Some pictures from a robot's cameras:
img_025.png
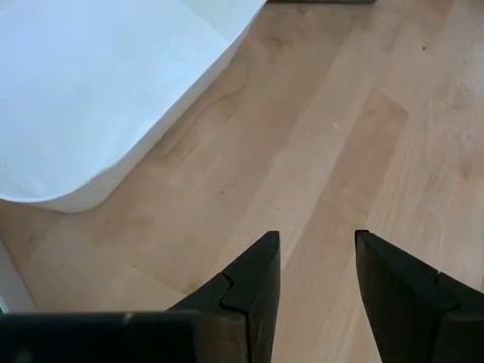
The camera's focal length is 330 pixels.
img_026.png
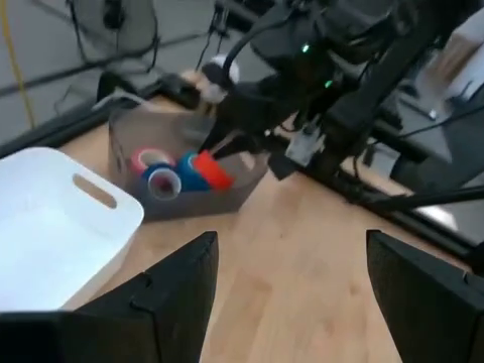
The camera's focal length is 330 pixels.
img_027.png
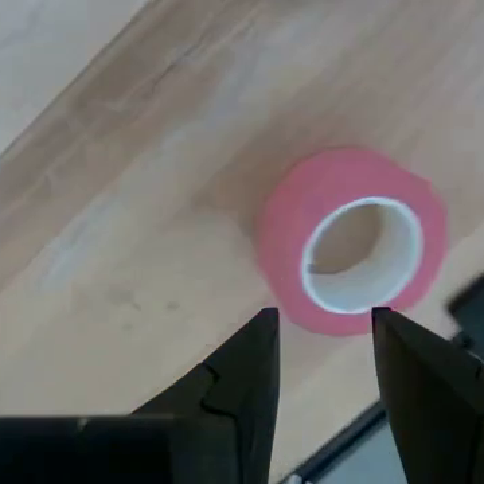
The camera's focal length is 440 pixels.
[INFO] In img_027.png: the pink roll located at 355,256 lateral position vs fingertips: 1.6 cm right
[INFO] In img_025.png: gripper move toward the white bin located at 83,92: 14.5 cm left / 4.0 cm up / 12.6 cm forward
